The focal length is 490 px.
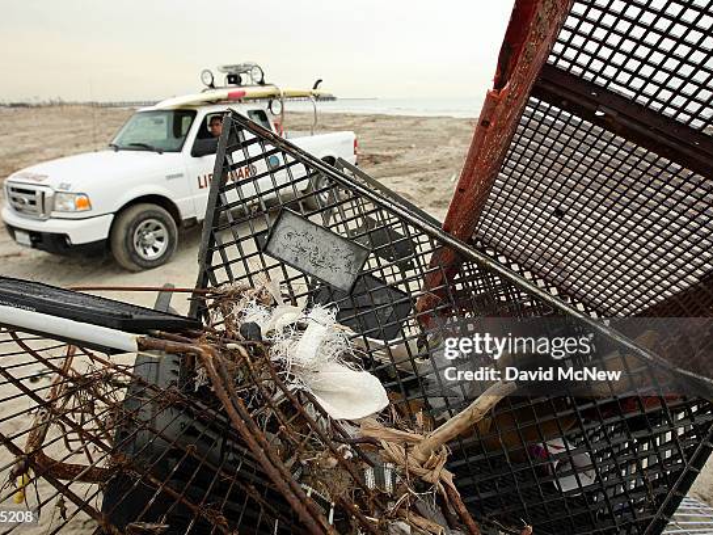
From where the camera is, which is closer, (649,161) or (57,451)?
(649,161)

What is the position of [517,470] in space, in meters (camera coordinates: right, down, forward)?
(0.45, 0.57, 1.37)

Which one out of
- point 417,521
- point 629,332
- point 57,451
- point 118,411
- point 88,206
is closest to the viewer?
point 417,521

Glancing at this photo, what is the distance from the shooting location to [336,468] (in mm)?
1125

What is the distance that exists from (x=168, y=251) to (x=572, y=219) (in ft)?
14.6

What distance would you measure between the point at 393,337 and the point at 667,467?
88cm

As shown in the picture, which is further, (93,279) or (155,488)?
(93,279)

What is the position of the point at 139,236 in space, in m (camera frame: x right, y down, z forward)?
(-2.25, -0.32, 5.05)

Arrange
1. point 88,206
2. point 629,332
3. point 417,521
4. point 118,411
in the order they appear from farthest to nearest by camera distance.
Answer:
point 88,206
point 629,332
point 118,411
point 417,521

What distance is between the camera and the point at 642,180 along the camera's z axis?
5.27 feet

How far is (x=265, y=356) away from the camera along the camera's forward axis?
106 cm

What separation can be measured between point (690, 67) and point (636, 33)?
0.17m

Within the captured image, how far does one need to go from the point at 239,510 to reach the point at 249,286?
0.69 meters

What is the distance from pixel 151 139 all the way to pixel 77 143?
13.4 metres

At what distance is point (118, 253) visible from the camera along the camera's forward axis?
4.89 m

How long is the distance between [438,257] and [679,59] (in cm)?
83

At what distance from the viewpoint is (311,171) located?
5.17 ft

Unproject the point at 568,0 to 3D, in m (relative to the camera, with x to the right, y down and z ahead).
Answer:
(0.49, -0.62, 1.13)

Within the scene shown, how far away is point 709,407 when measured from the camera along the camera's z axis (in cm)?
138

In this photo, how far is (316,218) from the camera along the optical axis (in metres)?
4.87

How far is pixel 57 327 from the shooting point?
87cm

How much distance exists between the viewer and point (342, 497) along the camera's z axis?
3.36 ft
